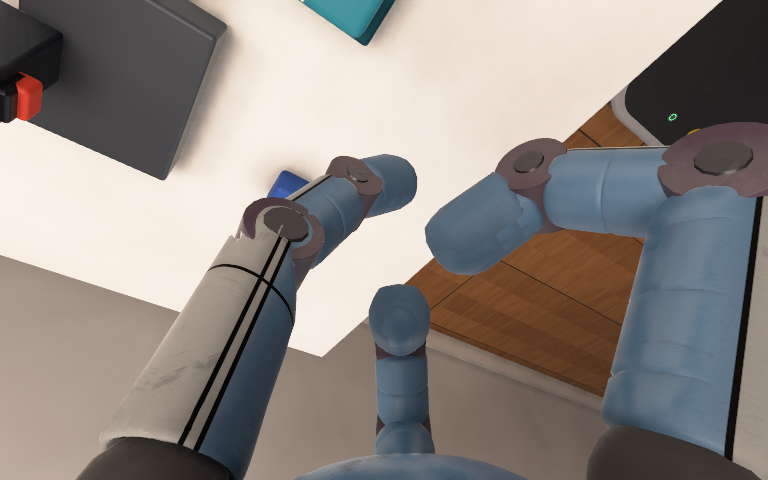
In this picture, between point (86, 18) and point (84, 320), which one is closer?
point (86, 18)

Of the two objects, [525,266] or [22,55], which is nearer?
[22,55]

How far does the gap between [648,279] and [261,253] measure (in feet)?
0.212

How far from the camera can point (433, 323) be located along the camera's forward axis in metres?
2.001

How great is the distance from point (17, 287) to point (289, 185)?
46.58 inches

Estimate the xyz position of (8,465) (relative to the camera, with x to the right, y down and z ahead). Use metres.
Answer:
(-0.869, 0.522, 0.928)

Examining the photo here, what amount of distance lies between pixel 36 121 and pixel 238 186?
0.642ft

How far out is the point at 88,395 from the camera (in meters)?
1.092

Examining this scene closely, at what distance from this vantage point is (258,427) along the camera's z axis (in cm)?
6.0

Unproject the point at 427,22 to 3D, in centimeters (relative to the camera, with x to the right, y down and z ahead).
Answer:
(4.0, -19.9, 36.6)

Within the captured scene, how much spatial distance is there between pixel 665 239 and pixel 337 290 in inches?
23.40

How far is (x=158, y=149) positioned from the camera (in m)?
0.411

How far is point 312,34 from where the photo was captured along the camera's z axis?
37.3cm

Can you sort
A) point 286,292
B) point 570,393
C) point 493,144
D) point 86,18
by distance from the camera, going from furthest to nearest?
point 570,393 → point 493,144 → point 86,18 → point 286,292

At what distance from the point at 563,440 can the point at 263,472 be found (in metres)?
1.665

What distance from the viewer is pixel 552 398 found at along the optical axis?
2330 mm

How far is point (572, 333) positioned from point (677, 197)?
226.5cm

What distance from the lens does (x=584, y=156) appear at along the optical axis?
0.081 m

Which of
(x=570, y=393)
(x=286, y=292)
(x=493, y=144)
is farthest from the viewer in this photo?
(x=570, y=393)

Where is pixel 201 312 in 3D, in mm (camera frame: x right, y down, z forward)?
(-29, 12, 64)

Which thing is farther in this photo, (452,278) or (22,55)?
(452,278)

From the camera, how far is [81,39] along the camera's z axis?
13.26 inches

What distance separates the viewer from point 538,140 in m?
0.093
